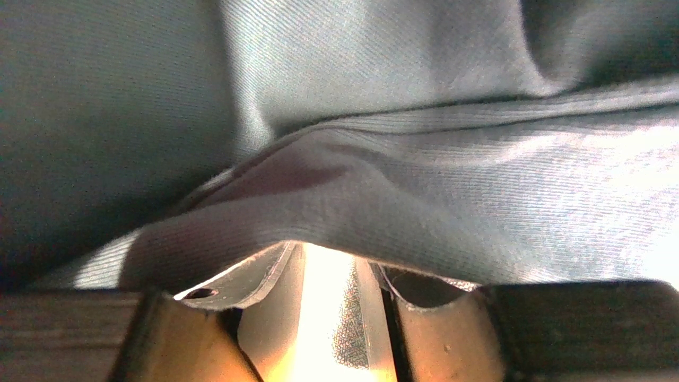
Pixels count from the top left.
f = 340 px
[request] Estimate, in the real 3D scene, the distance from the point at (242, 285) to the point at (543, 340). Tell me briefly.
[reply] About 0.064m.
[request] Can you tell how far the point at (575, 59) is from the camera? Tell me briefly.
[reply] Depth: 0.104m.
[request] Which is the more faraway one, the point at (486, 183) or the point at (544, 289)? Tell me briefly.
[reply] The point at (486, 183).
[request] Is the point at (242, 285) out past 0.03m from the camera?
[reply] yep
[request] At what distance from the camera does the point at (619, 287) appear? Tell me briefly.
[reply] The point at (619, 287) sits about 0.035m away.
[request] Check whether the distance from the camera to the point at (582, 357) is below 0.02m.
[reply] nope
